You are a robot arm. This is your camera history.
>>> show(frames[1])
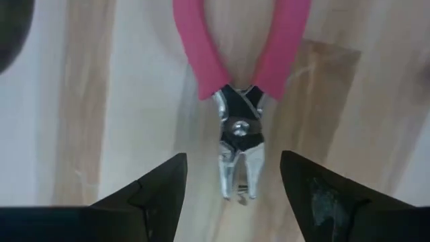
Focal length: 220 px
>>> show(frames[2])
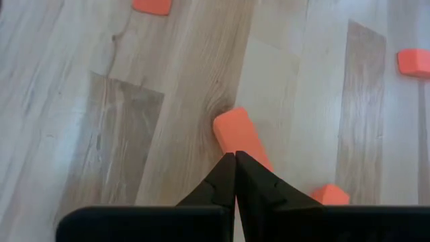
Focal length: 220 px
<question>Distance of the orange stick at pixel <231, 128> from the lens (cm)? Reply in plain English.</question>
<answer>The orange stick at pixel <231, 128> sits about 12.9 cm away.</answer>
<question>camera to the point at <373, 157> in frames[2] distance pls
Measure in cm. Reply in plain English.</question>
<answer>About 17.3 cm from the camera.</answer>
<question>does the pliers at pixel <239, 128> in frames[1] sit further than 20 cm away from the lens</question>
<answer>No.</answer>
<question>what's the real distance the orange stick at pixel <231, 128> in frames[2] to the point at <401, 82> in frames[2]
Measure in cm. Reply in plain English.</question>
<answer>That's roughly 18.2 cm.</answer>
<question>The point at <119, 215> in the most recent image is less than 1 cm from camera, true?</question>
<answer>No.</answer>
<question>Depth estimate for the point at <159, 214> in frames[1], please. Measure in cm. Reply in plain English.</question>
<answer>The camera is 6.6 cm from the point at <159, 214> in frames[1].</answer>
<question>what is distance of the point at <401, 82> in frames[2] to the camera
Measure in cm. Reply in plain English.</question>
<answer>Its depth is about 19.9 cm.</answer>
